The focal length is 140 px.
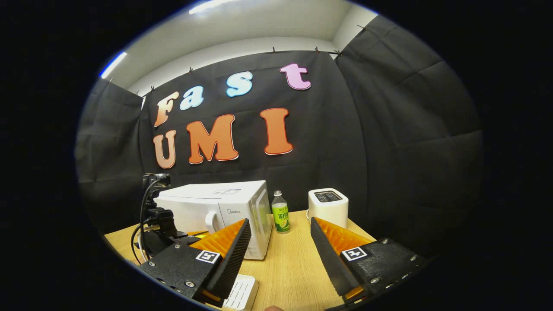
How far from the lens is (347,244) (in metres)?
0.081

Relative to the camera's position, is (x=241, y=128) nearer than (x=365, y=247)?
No

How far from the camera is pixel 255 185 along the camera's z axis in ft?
1.542

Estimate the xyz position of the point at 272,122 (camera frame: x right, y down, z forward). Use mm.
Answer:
(-24, -217, 714)

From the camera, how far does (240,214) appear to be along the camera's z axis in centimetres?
28.2

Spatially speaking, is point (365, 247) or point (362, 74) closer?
point (365, 247)

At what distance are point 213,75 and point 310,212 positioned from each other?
1.107 meters

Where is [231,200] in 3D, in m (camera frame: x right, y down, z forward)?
(-0.104, 0.110, 0.291)

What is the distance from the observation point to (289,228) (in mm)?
484

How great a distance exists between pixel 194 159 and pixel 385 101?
113.2 centimetres

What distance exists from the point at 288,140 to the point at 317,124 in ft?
0.624

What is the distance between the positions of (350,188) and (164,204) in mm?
862

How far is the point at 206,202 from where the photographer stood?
288 millimetres

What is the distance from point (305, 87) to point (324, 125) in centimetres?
29.4

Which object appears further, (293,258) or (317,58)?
(317,58)

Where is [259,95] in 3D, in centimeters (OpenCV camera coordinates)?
(-10.3, -41.4, 71.8)

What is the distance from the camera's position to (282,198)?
1.631 ft

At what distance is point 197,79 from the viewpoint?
73.0 cm

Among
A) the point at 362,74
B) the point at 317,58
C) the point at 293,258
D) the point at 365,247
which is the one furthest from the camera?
the point at 317,58

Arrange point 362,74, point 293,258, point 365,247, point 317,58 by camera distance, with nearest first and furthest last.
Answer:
point 365,247 → point 293,258 → point 362,74 → point 317,58

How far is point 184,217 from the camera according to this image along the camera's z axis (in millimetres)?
290

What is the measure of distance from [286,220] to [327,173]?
37.2cm

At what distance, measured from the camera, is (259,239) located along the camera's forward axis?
0.990 ft
